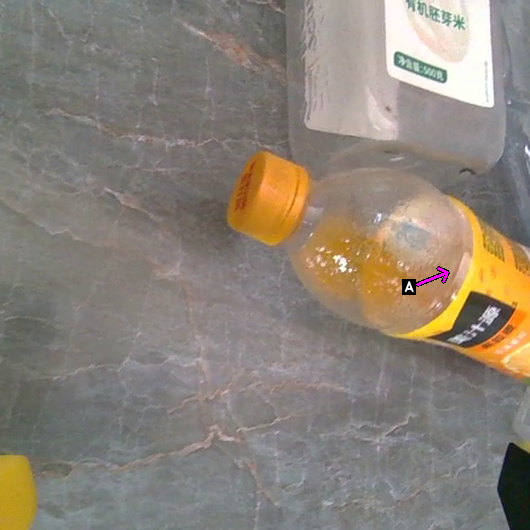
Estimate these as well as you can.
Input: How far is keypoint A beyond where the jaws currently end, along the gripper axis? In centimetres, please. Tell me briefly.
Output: About 9.1cm.
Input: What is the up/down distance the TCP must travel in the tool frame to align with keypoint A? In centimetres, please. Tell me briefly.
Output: Approximately 0.3cm up.
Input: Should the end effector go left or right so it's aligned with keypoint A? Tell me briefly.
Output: Right!
